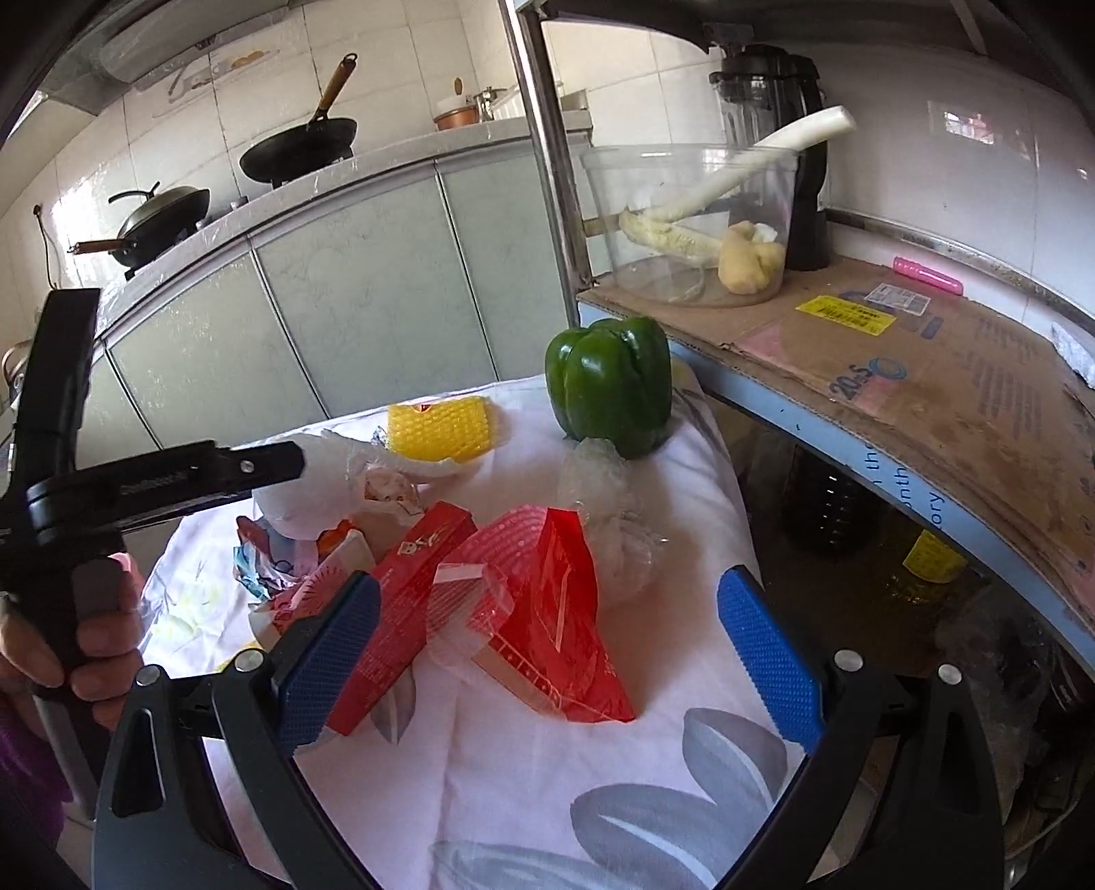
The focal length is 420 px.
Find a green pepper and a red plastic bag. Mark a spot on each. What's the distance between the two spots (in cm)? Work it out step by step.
Green pepper: pixel (610, 375), depth: about 23.8 cm
Red plastic bag: pixel (514, 594), depth: about 14.1 cm
Difference in the image plane: about 10.5 cm
Depth difference = 23.8 - 14.1 = 9.7 cm
Straight-line distance = sqrt(difference in the image plane^2 + depth difference^2) = sqrt(10.5^2 + 9.7^2) = 14.3 cm
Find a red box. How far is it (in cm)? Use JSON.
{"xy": [404, 573], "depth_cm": 19.2}
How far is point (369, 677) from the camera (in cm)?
17.1
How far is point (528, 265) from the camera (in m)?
0.888
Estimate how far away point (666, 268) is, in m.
0.405
